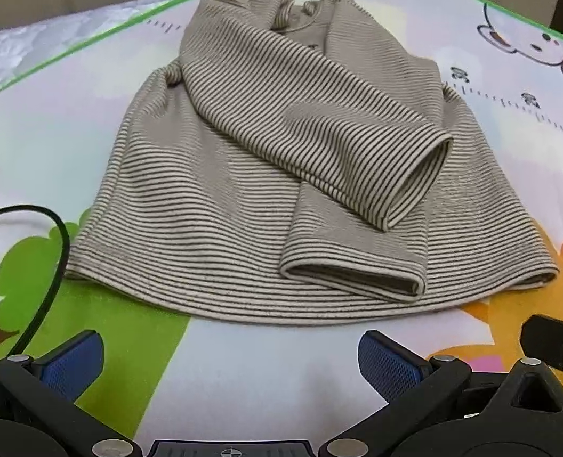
- Could you work out the distance between the point at <105, 400> and the striped shirt @ <281, 163>?
a: 73.5 cm b: 18.8 cm c: 37.2 cm d: 9.5 cm
- b
- Along the viewing direction, how far away is the point at <284, 413>?
a: 5.7 cm b: 17.5 cm c: 10.0 cm d: 3.2 cm
- b
- what is the distance from camera to the striped shirt @ <281, 163> minus the distance to the point at <538, 372>
a: 53.3 cm b: 32.0 cm c: 19.2 cm d: 11.6 cm
- c
- Estimate depth: the point at <402, 444>.
a: 6.2 cm b: 11.5 cm c: 39.3 cm d: 21.3 cm
- a
- Is the point at <485, 102> at less than 80 cm from the camera?
a: Yes b: No
- a
- Am I right that the point at <316, 324> is closer to the camera than the point at <479, 211>, or not?
a: Yes b: No
- a
- Quick one: depth of the point at <105, 400>?
a: 16.8 cm b: 52.6 cm c: 35.9 cm d: 24.6 cm
- a
